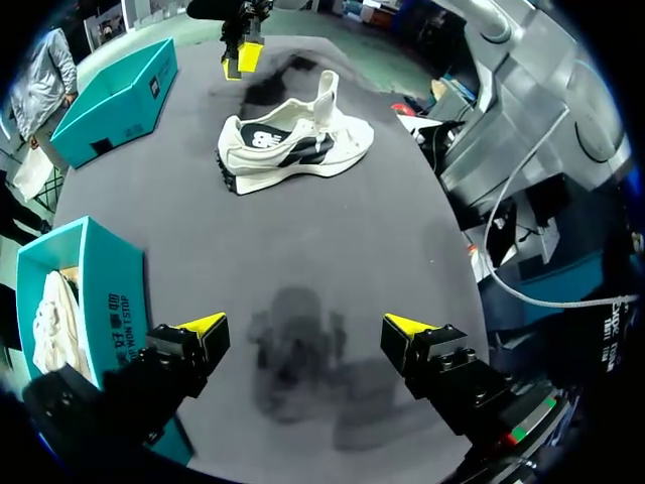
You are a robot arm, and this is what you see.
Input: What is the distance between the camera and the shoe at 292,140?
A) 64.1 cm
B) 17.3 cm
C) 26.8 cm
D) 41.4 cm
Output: C
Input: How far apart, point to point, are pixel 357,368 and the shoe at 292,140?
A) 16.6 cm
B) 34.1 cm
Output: B
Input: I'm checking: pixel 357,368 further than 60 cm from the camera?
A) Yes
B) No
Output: B
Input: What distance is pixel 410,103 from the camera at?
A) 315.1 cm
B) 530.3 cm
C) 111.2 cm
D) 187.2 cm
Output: D
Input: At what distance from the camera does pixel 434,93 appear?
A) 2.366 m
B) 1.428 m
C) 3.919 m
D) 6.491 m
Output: B
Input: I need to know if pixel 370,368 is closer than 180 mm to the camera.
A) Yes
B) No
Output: B
